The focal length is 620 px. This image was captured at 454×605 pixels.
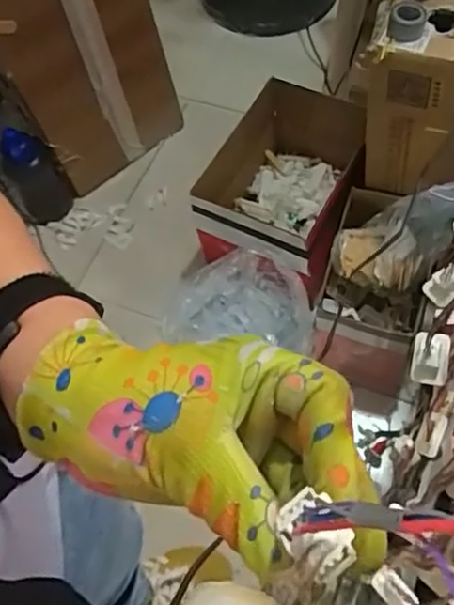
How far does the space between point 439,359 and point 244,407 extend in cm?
31.0

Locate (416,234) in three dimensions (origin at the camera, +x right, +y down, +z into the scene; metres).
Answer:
(0.321, -0.115, 1.026)

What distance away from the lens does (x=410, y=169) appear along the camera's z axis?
1.047m

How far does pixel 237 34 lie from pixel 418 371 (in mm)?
1463

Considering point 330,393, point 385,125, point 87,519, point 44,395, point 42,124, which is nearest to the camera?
point 330,393

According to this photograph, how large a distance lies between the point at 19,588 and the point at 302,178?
1.147 meters

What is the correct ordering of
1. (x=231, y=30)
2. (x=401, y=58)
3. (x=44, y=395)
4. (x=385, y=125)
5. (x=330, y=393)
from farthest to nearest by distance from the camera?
1. (x=231, y=30)
2. (x=385, y=125)
3. (x=401, y=58)
4. (x=44, y=395)
5. (x=330, y=393)

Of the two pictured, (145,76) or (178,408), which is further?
(145,76)

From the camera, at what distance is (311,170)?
1.400m

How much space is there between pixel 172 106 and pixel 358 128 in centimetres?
45.6

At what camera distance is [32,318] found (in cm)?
28.9

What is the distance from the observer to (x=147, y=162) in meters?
1.520

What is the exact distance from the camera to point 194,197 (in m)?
1.148

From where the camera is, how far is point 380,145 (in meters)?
1.049

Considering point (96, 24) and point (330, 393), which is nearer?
point (330, 393)

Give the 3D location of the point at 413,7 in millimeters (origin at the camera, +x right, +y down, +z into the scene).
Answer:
(278, -442, 855)

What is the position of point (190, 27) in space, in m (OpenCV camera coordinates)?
(-0.111, -0.809, 1.742)

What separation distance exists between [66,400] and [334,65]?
1393 millimetres

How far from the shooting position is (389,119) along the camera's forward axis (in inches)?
38.71

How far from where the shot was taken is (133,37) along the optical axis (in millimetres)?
1268

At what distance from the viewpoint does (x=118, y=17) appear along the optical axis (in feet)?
4.030

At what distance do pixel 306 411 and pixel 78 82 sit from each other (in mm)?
1148

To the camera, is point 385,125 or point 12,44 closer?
point 385,125
